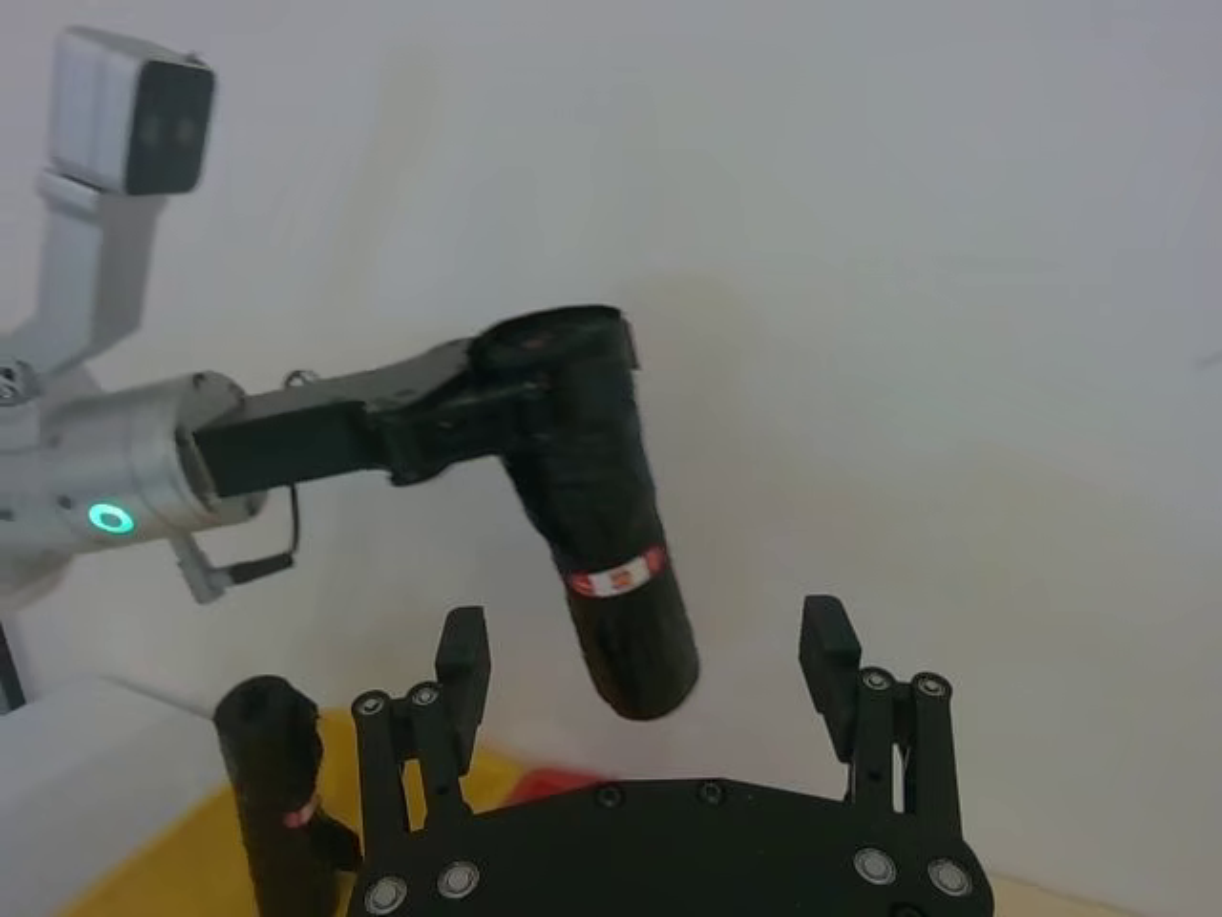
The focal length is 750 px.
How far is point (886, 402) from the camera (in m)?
0.347
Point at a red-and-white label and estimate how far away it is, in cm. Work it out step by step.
Position in the image: (625, 577)
Edges: (576, 590), (665, 561)
Size in the image = sqrt((665 - 576)^2 + (590 - 561)^2) = 94 px
True size: about 3.4 cm
Depth = focal length * true size / size in the image = 750 * 3.4 / 94 = 27.1 cm
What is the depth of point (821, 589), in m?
0.387
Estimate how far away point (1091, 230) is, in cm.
29.0
